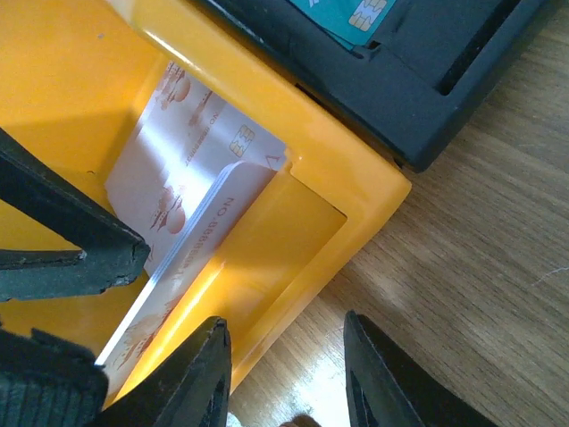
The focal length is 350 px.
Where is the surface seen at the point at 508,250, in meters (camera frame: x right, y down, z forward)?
(0.059, 0.010, 0.091)

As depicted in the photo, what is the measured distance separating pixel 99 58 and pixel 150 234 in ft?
0.30

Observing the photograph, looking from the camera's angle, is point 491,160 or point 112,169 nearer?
point 491,160

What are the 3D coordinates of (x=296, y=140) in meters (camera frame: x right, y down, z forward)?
(0.003, -0.016, 0.076)

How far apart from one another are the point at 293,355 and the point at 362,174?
77 millimetres

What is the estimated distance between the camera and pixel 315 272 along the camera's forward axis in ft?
0.28

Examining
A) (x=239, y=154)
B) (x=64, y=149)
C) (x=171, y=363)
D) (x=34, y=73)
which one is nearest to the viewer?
(x=171, y=363)

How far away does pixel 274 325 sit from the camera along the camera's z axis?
0.300 feet

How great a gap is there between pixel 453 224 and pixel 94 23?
0.18 m

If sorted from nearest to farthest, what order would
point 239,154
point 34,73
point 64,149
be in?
point 239,154 < point 34,73 < point 64,149

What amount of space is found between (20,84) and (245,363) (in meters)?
0.16

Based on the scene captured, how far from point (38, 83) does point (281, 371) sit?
169mm

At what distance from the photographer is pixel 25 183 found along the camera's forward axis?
3.18 inches

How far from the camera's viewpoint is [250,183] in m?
0.08

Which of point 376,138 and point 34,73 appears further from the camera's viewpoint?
point 34,73

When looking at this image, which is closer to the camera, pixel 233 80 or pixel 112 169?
pixel 233 80

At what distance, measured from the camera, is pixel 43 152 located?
18.3 centimetres

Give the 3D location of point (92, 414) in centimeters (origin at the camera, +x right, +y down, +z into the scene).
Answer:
(-2.9, 3.0, 5.2)

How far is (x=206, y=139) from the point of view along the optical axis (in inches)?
5.79

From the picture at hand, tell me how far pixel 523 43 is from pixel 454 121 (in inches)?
0.78

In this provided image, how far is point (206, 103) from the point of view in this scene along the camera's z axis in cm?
15.0

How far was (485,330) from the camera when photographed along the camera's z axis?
0.301 feet

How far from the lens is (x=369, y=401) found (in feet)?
0.25
